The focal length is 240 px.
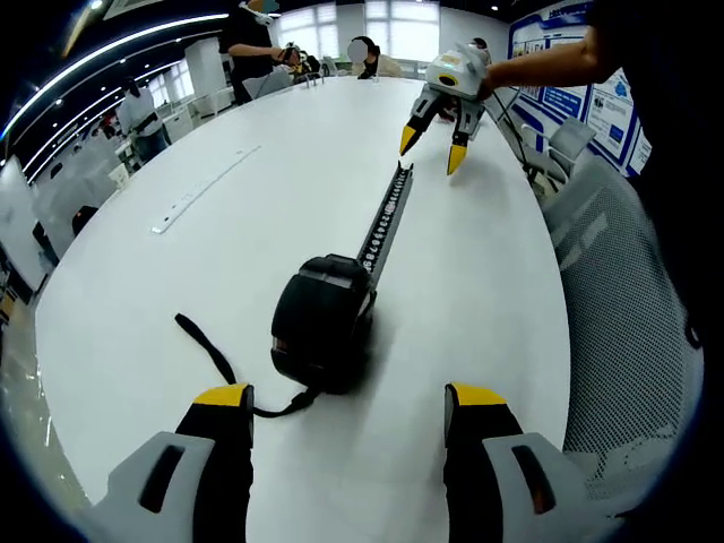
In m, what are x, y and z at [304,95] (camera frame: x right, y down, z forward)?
(-0.247, -0.855, 0.871)

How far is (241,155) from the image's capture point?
44.7 centimetres

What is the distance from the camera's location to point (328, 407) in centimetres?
16.6

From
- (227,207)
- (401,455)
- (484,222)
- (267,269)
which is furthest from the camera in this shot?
(227,207)

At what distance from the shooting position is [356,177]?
35.3 centimetres

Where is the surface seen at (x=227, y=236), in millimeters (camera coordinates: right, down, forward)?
(-173, -53, 284)

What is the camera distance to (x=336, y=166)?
0.38 meters

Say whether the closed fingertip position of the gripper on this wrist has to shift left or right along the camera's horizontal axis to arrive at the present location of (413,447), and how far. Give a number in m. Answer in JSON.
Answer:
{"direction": "right", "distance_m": 0.039}

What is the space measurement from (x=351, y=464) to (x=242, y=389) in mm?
112

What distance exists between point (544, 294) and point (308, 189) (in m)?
0.35

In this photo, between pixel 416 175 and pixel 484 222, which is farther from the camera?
pixel 416 175

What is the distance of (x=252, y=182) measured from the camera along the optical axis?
1.195 feet

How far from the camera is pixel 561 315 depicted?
20.0 cm

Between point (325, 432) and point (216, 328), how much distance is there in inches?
5.68

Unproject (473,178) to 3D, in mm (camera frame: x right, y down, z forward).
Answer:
(202, -172, 357)

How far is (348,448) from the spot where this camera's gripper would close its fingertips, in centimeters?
7.8

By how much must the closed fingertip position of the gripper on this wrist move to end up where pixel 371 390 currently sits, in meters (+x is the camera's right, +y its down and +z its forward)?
(0.008, 0.032, 0.059)

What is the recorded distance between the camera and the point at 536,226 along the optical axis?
284 millimetres

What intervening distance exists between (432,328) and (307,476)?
0.545 ft

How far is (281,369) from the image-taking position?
0.12 m

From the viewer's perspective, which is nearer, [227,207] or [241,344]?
[241,344]

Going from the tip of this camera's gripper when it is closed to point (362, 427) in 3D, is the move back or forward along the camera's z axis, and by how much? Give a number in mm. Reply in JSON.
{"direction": "forward", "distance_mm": 42}

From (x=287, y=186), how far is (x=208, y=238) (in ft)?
0.48

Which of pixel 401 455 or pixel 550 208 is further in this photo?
pixel 550 208

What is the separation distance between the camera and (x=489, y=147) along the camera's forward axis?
1.488ft

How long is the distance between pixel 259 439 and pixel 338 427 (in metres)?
0.07

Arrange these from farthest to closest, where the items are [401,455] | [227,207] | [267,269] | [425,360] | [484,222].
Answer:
[227,207] > [484,222] > [267,269] > [425,360] > [401,455]
